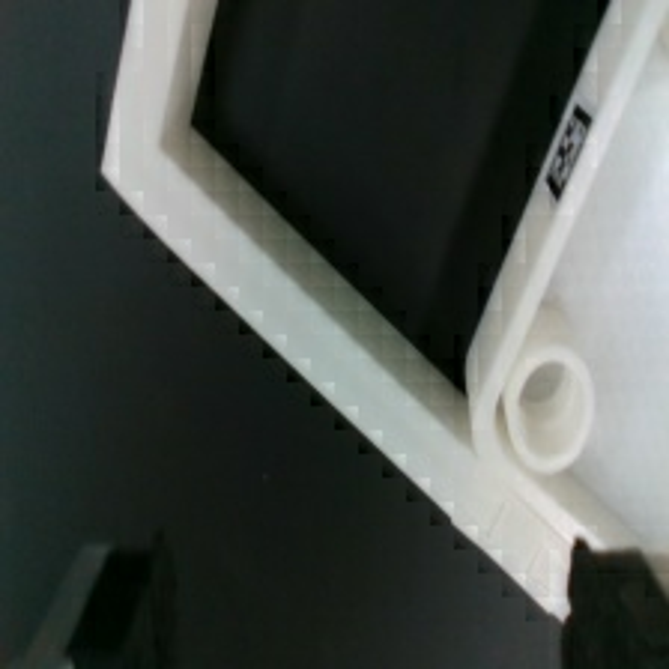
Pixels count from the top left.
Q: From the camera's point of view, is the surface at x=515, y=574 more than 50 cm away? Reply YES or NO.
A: NO
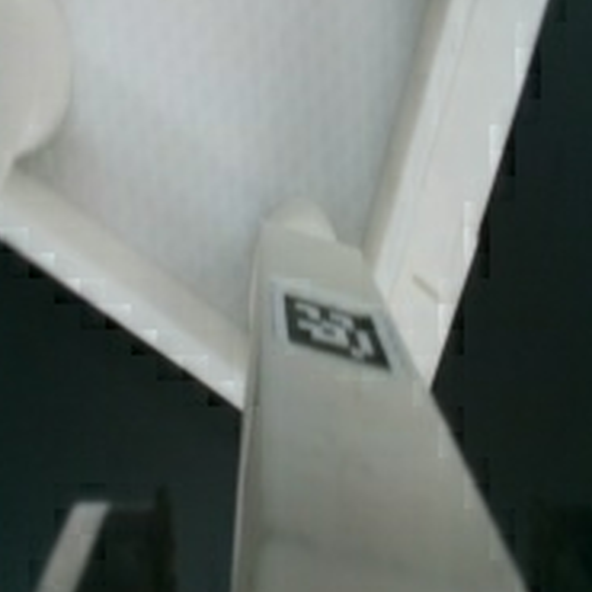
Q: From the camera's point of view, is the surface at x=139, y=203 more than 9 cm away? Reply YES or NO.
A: YES
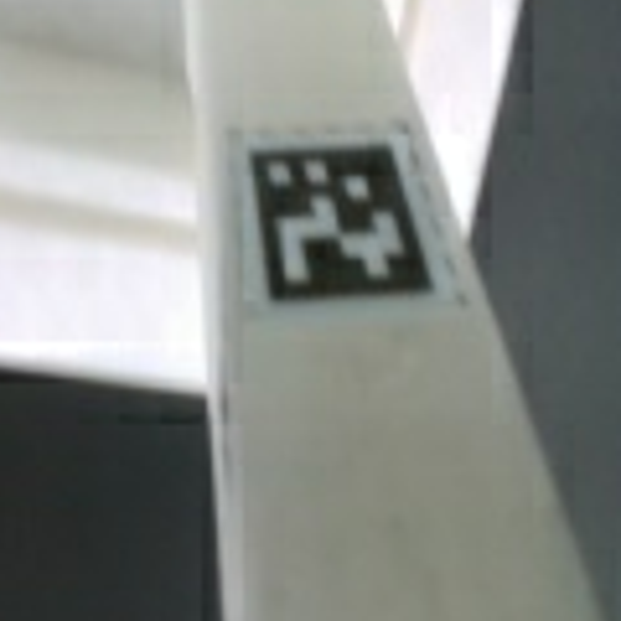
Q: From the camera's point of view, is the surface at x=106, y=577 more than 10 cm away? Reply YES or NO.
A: YES
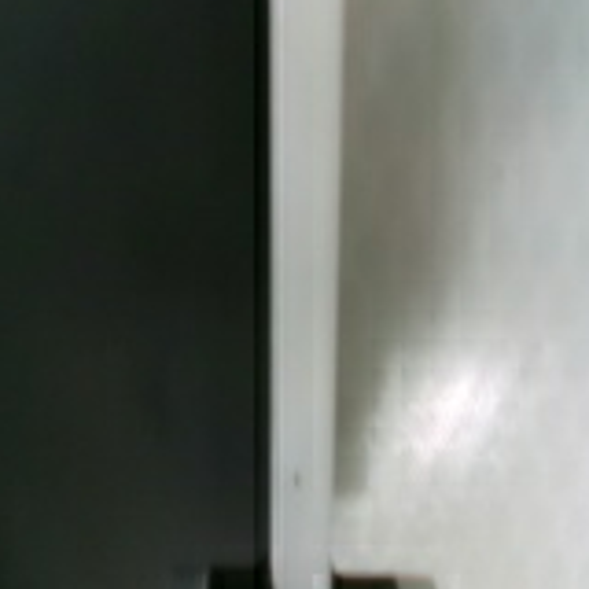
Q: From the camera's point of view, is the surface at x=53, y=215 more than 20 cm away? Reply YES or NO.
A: NO
